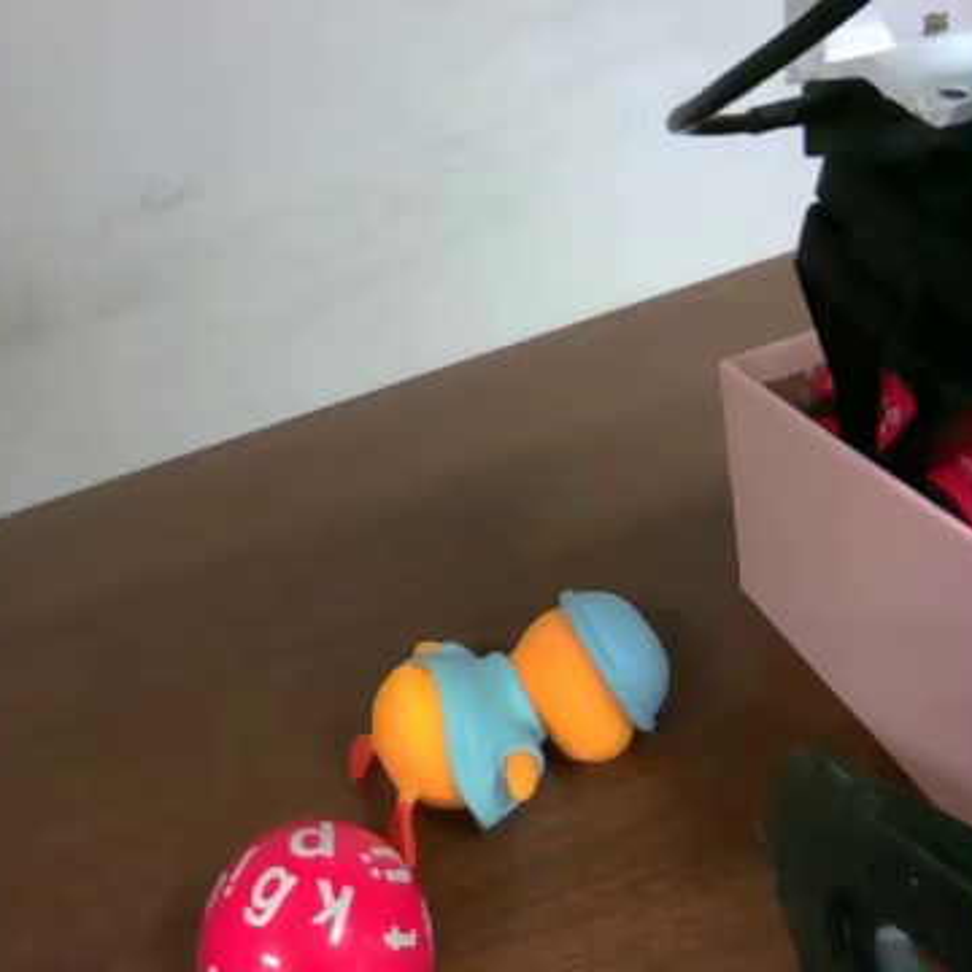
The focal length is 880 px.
**Tell me the sideways distance I'd have to cover to line up with the red ball. A rough figure will do. Answer in a sentence.**
The side-to-side move that centers the gripper on the red ball is 1 cm to the left.

**Along the direction of approach, how far does the red ball lie ahead of the tips? A rough figure will do. Answer in a sentence.**
Projected onto the approach axis, the distance from the fingertips to the red ball comes to 7 cm.

